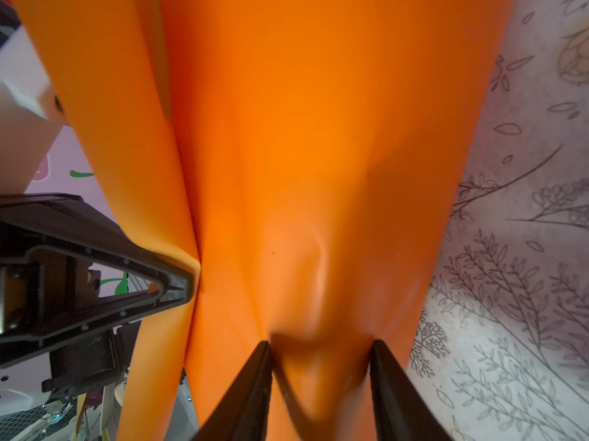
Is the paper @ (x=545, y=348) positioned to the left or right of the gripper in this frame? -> Right.
